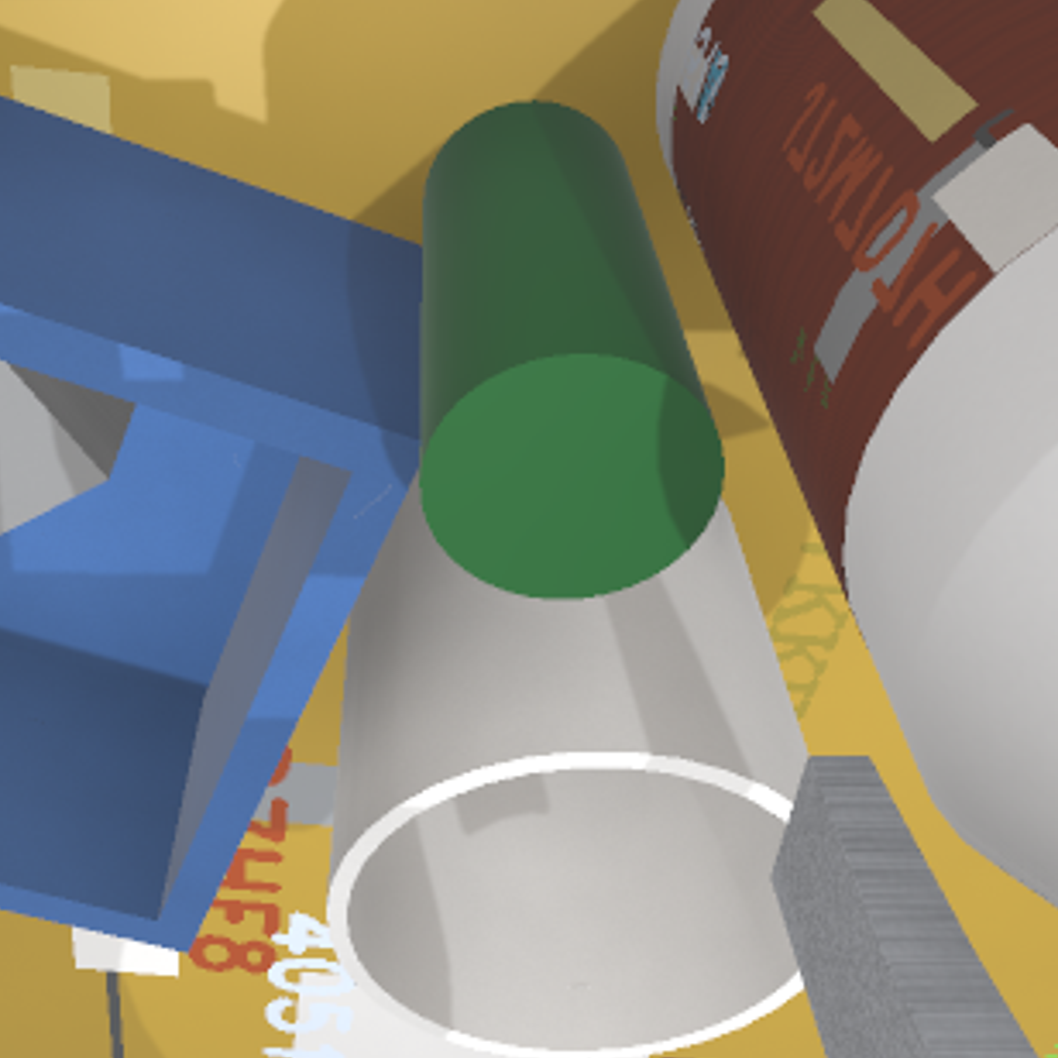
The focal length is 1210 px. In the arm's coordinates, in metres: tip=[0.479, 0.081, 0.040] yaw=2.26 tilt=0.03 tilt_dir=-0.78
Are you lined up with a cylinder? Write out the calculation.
Cylinder: at (554, 365)
Going straight down, the gripper lands at: (399, 364)
Gap right in the image ≈ 0.017 m
Gap up in the image ≈ 0.044 m
Image right, in the arm's axes = (cos(yaw), sin(yaw)) = (cos(2.26), sin(2.26)) = (-0.636, 0.772)
Image up, in the arm's axes = (-sin(yaw), cos(yaw)) = (-0.772, -0.636)
Move = gap right * image right + gap up * image up = 0.017 * (-0.636, 0.772) + 0.044 * (-0.772, -0.636) = (-0.045, -0.015) m
Goal = tip + move = (0.479, 0.081) + (-0.045, -0.015) = (0.434, 0.066) m
Length of the move = sqrt((-0.045)^2 + (-0.015)^2) = 0.047 m
Lined up (within 0.02 m)? 0.047 >= 0.02, so no
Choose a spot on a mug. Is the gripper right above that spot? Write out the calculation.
Mug: at (582, 857)
Going straight down, the gripper lands at: (399, 364)
Gap right in the image ≈ 0.036 m
Gap up in the image ≈ -0.082 m
Image right, in the arm's axes = (cos(yaw), sin(yaw)) = (cos(2.26), sin(2.26)) = (-0.636, 0.772)
Image up, in the arm's axes = (-sin(yaw), cos(yaw)) = (-0.772, -0.636)
Move = gap right * image right + gap up * image up = 0.036 * (-0.636, 0.772) + (-0.082) * (-0.772, -0.636) = (0.040, 0.080) m
Goal = tip + move = (0.479, 0.081) + (0.040, 0.080) = (0.519, 0.161) m
Length of the move = sqrt(0.040^2 + 0.080^2) = 0.089 m
Lined up (within 0.02 m)? 0.089 >= 0.02, so no
